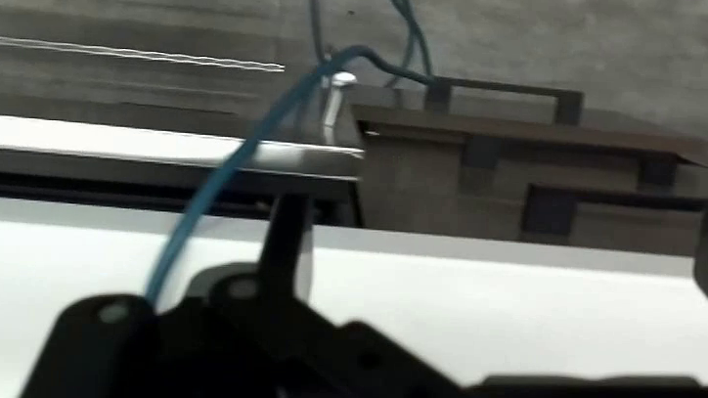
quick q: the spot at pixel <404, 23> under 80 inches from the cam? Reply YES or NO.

YES

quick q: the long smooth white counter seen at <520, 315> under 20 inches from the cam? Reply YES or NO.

YES

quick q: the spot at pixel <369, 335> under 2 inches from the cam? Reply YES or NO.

NO

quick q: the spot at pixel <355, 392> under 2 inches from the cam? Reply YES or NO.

NO

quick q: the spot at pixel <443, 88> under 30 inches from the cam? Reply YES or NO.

NO

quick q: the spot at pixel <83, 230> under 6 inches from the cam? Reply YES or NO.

NO

